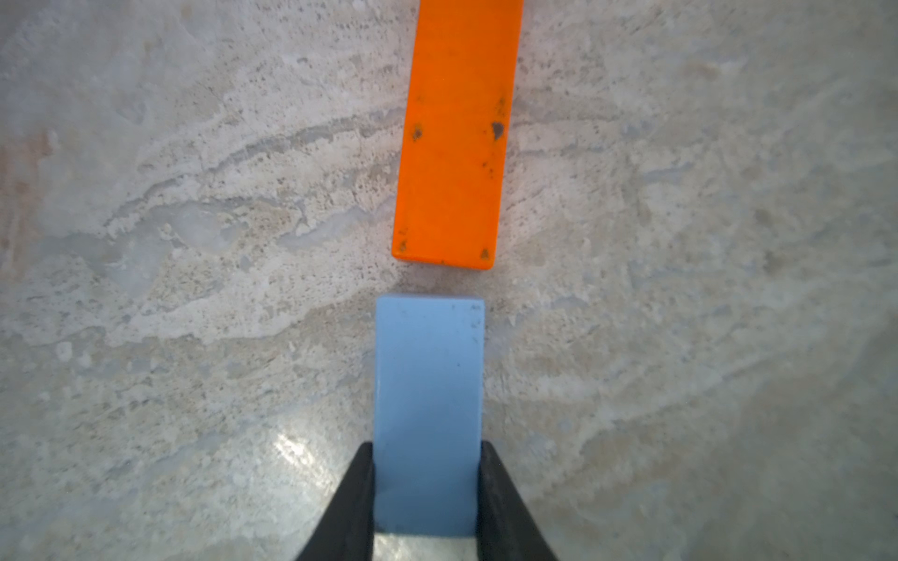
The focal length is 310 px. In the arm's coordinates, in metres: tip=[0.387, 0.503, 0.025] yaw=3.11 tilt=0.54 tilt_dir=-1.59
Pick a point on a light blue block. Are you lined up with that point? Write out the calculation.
Light blue block: at (430, 370)
Going straight down, the gripper lands at: (431, 459)
Gap right in the picture ≈ -0.001 m
Gap up in the picture ≈ 0.027 m
Picture right, in the arm's axes = (cos(yaw), sin(yaw)) = (cos(3.11), sin(3.11)) = (-1.000, 0.032)
Picture up, in the arm's axes = (-sin(yaw), cos(yaw)) = (-0.032, -1.000)
Move = gap right · picture right + gap up · picture up = -0.001 · (-1.000, 0.032) + 0.027 · (-0.032, -1.000) = (0.000, -0.027) m
New position = tip + move = (0.387, 0.503) + (0.000, -0.027) = (0.387, 0.476) m
Length of the move = √(0.000² + (-0.027)²) = 0.027 m
Lined up (within 0.02 m)? 0.027 ≥ 0.02, so no
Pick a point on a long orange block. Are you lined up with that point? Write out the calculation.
Long orange block: at (456, 130)
Going straight down, the gripper lands at: (431, 459)
Gap right in the picture ≈ 0.006 m
Gap up in the picture ≈ 0.088 m
Picture right, in the arm's axes = (cos(yaw), sin(yaw)) = (cos(3.11), sin(3.11)) = (-1.000, 0.032)
Picture up, in the arm's axes = (-sin(yaw), cos(yaw)) = (-0.032, -1.000)
Move = gap right · picture right + gap up · picture up = 0.006 · (-1.000, 0.032) + 0.088 · (-0.032, -1.000) = (-0.009, -0.088) m
New position = tip + move = (0.387, 0.503) + (-0.009, -0.088) = (0.378, 0.415) m
Length of the move = √((-0.009)² + (-0.088)²) = 0.088 m
Lined up (within 0.02 m)? 0.088 ≥ 0.02, so no
